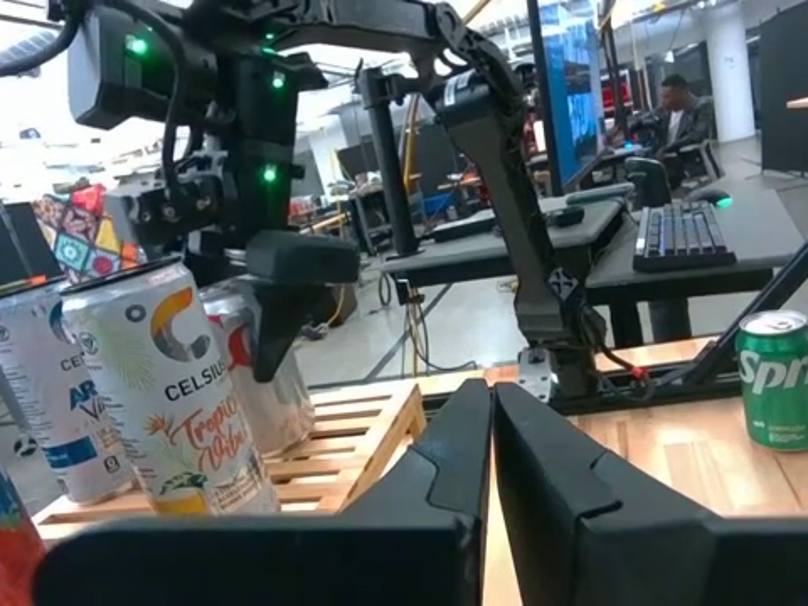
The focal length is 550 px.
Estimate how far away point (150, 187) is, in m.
0.311
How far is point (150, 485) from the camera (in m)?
0.255
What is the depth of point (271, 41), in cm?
35.2
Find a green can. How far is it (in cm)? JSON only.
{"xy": [778, 339], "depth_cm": 47.8}
